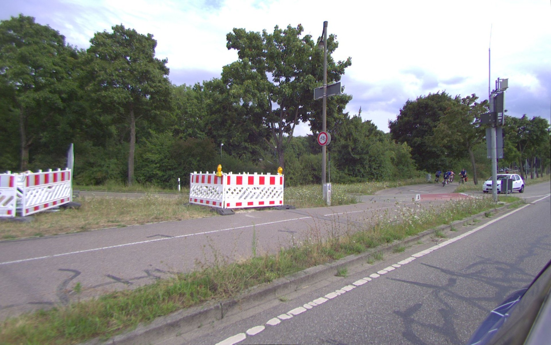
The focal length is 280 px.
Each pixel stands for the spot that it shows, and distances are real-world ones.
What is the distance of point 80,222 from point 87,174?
1973 centimetres

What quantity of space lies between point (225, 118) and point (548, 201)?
769 inches

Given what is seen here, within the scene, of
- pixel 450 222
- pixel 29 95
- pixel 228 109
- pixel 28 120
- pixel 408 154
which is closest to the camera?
pixel 450 222

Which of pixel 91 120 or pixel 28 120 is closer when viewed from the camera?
pixel 91 120

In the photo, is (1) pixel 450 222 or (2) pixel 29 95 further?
(2) pixel 29 95

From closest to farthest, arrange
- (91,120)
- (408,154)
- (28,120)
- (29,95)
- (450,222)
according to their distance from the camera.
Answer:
1. (450,222)
2. (29,95)
3. (91,120)
4. (28,120)
5. (408,154)

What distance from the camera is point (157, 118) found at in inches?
945

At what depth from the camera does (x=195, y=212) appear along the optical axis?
8078 millimetres

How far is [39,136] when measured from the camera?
25803 millimetres

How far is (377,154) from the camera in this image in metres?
28.4

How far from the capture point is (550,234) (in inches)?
265

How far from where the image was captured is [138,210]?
8.35m

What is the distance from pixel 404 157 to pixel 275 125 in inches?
765

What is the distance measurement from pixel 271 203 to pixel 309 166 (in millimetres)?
17701

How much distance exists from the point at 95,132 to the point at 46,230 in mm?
23575

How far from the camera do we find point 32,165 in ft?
82.8

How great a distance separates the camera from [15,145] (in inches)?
1076

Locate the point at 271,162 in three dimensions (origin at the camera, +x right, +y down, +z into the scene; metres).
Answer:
(-0.08, -0.57, 25.17)

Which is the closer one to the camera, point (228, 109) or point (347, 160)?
point (228, 109)

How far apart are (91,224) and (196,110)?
2901 centimetres

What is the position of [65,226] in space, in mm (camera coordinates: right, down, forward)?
(-4241, 1135, 5858)

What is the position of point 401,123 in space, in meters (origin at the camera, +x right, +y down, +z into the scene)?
(19.18, -6.54, 42.09)

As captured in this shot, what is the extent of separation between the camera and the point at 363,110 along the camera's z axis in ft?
90.2
